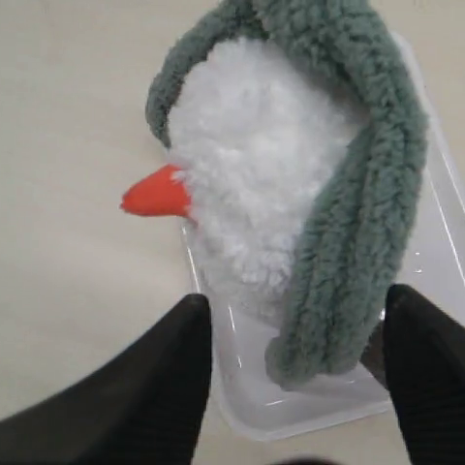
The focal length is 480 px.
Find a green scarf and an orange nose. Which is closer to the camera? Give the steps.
Green scarf: at (352, 242), depth ≈ 14.3 cm
Orange nose: at (158, 196), depth ≈ 17.8 cm
Compare the depths: 14.3 < 17.8
Closer to the camera: green scarf
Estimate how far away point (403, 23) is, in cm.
38.1
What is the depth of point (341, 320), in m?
0.154
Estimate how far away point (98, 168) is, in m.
0.355
